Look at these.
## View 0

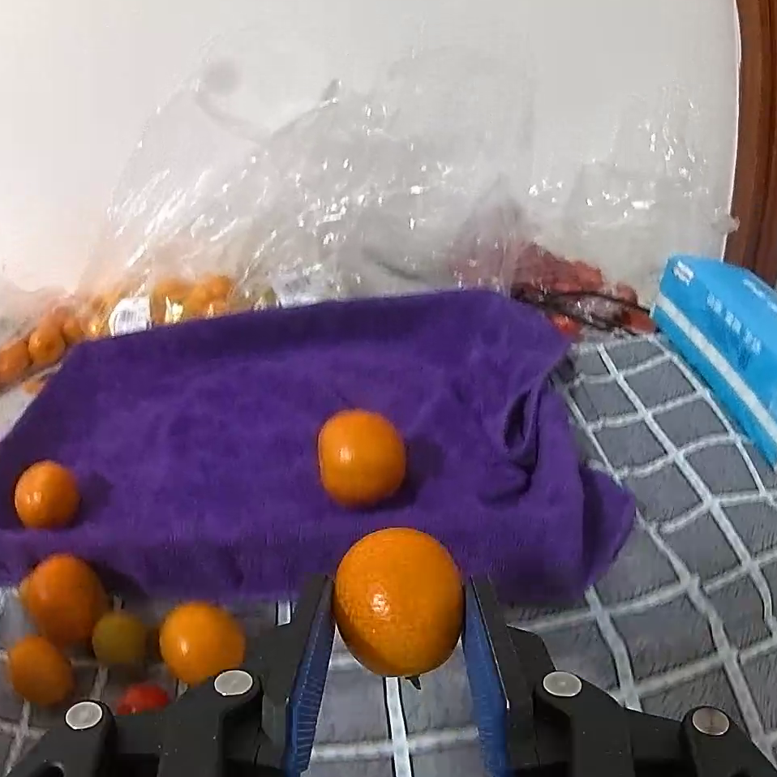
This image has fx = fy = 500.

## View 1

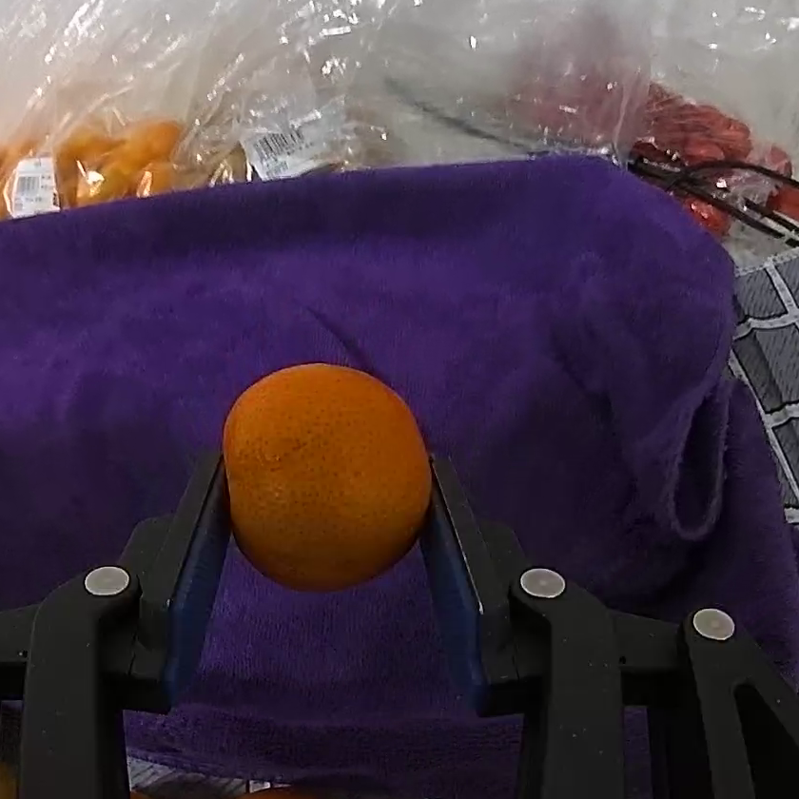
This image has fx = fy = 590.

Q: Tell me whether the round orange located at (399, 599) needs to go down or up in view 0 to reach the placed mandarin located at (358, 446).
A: up
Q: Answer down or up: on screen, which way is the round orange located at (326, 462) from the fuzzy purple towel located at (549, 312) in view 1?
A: down
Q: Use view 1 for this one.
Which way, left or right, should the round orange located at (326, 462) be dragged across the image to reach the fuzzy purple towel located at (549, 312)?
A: right
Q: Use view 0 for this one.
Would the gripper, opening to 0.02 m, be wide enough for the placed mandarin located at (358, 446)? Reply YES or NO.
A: NO
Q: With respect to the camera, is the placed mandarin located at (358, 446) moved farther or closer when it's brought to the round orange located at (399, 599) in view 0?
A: closer
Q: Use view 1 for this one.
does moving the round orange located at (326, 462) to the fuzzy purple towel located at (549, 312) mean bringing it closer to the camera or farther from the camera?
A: farther
